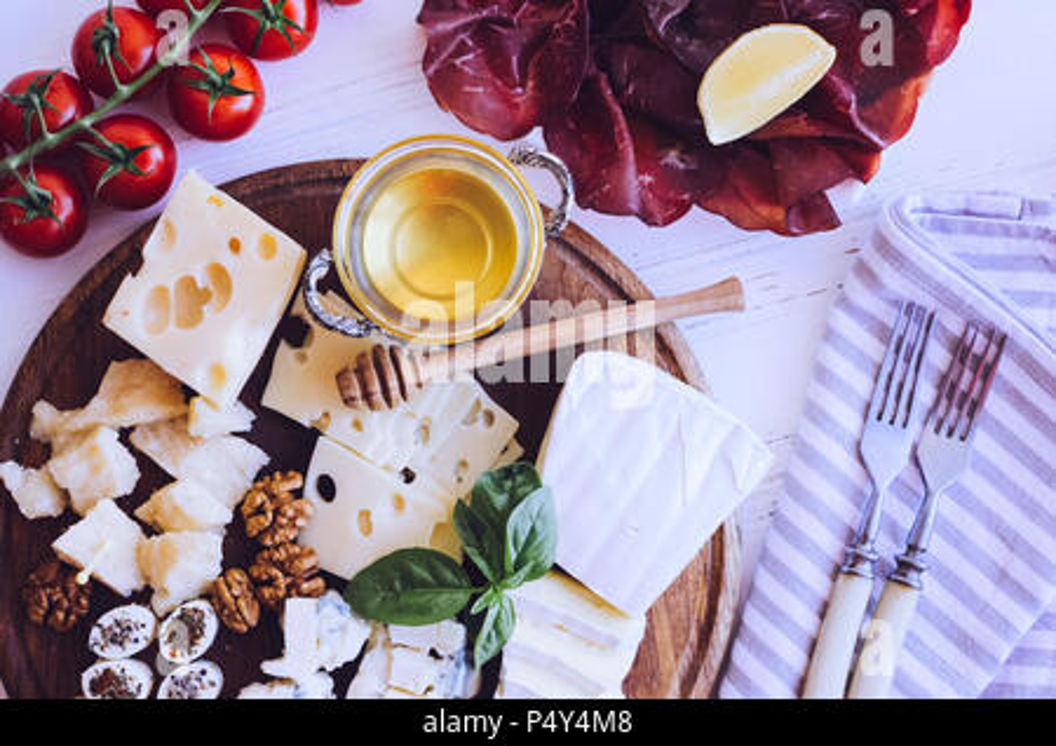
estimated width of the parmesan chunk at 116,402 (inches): 0.9
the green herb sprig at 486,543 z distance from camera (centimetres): 55.3
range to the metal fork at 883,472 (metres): 0.585
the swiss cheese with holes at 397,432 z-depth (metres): 0.581
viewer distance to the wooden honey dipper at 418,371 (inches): 22.1
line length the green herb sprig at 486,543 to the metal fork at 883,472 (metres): 0.159
